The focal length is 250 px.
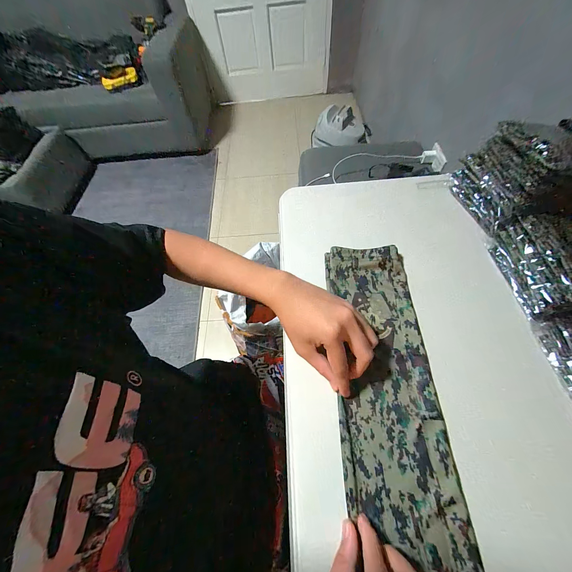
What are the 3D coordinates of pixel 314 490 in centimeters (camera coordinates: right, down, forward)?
(3.1, 22.7, 28.1)

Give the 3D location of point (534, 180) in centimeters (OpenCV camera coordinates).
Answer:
(32.5, -13.8, 33.2)

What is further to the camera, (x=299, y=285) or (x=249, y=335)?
(x=249, y=335)

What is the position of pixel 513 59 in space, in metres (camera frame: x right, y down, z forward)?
(0.833, -0.830, 0.929)

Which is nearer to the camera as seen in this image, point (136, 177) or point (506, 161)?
point (506, 161)

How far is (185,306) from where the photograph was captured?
119.2cm

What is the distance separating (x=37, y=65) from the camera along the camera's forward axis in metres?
1.449

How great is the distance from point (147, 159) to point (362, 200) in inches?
74.41

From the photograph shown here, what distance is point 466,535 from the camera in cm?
24.0

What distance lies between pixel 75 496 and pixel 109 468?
0.023 meters

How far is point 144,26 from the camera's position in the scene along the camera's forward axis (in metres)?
1.428

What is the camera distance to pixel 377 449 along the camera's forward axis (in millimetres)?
280

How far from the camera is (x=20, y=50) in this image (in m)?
1.416

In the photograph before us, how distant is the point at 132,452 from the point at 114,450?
14mm

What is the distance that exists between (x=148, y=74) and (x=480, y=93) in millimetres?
1640

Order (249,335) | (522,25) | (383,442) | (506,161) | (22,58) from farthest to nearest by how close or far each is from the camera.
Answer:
(22,58), (522,25), (249,335), (506,161), (383,442)

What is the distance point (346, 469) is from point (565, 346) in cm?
29.1

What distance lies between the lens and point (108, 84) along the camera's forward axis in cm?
148.4

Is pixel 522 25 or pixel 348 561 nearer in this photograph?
pixel 348 561

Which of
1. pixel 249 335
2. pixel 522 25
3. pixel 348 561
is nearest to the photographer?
pixel 348 561

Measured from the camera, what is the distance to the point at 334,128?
137.5cm

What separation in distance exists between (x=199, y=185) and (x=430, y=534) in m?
1.852

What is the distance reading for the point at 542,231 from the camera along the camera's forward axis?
0.320 metres
